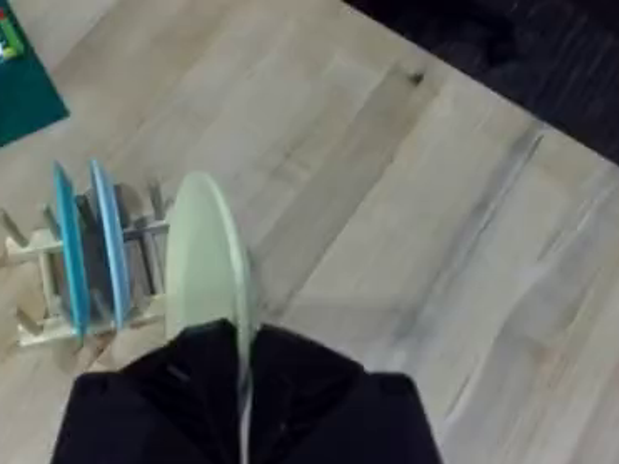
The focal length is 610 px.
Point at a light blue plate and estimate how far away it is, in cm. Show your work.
Pixel: (102, 184)
Edge pixels: (99, 163), (125, 319)
Apparent span = √((125 − 99)² + (319 − 163)²) = 158 px
True span ≈ 9.4 cm
Distance from the camera = focal length × true span ÷ apparent span = 610 × 9.4 ÷ 158 = 36.3 cm
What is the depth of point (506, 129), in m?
0.509
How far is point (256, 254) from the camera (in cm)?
47.0
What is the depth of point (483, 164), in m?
0.499
